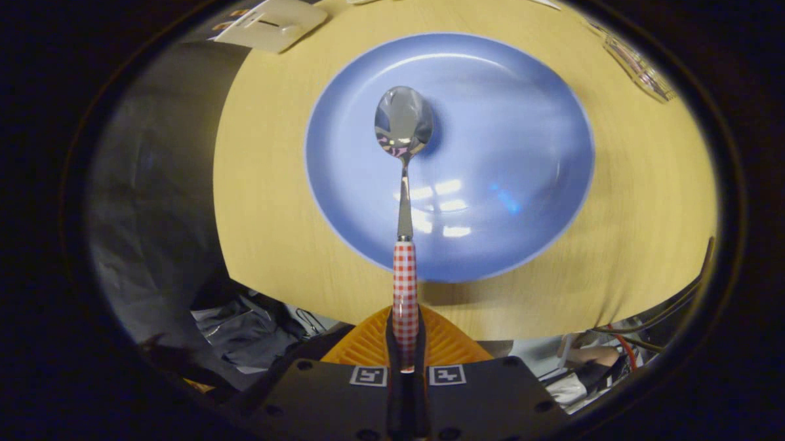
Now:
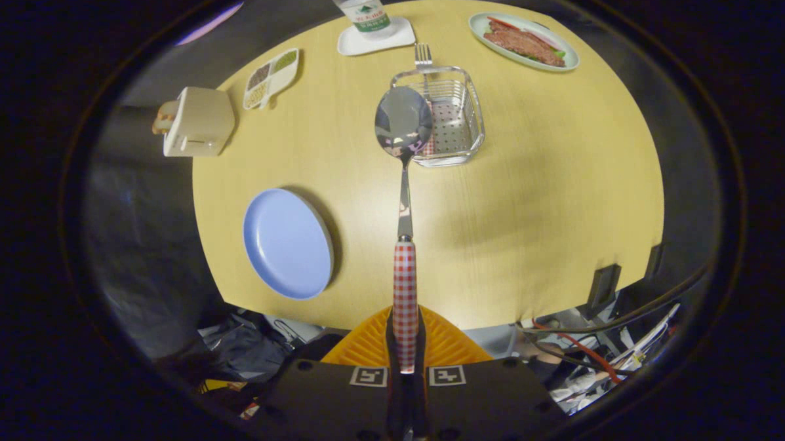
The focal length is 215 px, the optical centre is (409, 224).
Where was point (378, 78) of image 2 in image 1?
out of view
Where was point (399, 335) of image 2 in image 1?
on the gripper
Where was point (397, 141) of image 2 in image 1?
moved
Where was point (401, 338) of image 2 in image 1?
on the gripper
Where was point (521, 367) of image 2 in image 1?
on the gripper
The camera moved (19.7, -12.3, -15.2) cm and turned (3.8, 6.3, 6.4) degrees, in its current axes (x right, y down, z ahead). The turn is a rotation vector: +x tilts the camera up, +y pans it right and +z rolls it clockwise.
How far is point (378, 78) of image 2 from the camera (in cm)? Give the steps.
Same point in image 1: out of view, so can't triangulate
Estimated depth: about 23.7 cm
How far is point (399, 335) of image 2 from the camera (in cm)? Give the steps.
Same point in image 1: it moves with the camera, so can't triangulate
Estimated depth: about 9.8 cm
